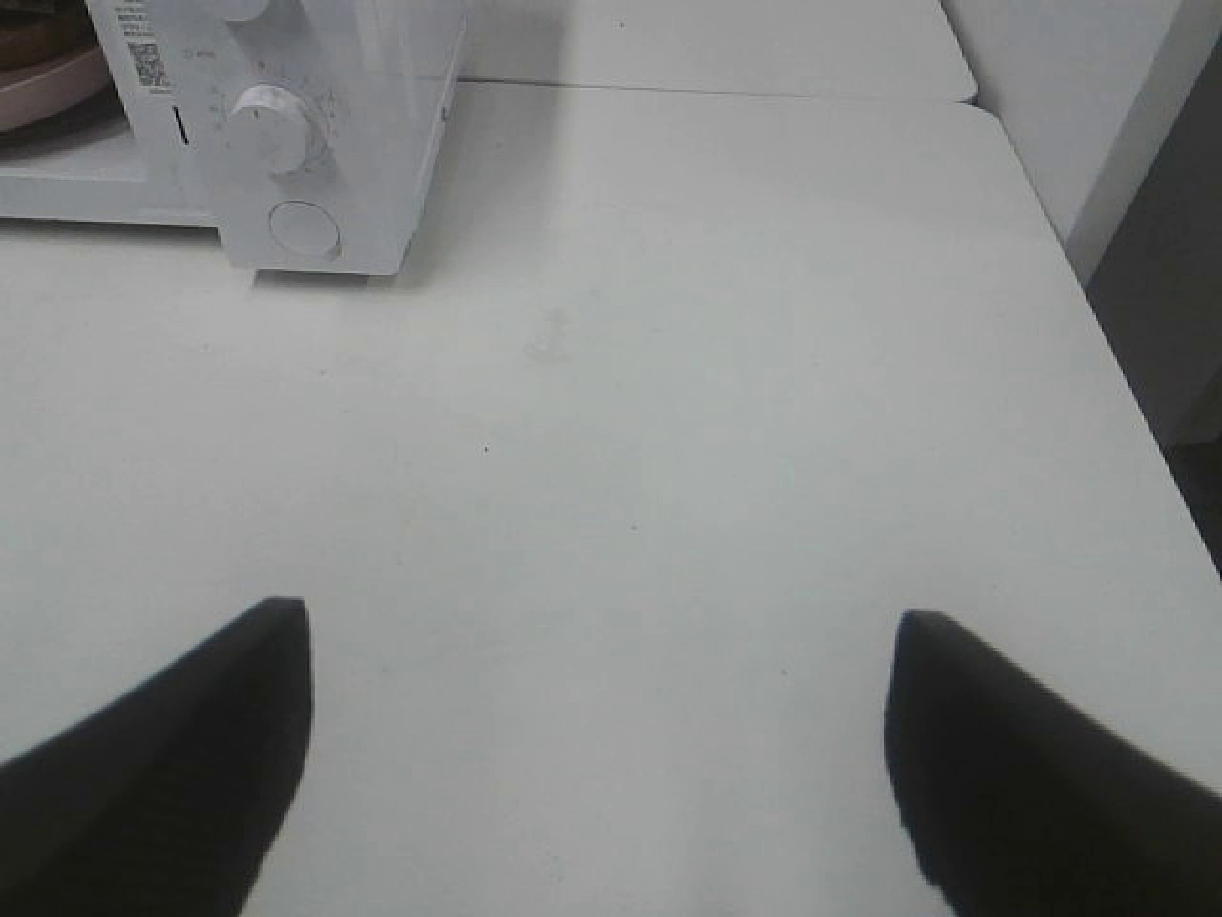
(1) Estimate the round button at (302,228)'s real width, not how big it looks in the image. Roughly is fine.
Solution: roughly 4 centimeters
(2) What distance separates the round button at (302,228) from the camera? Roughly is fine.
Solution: The round button at (302,228) sits about 50 centimeters away.
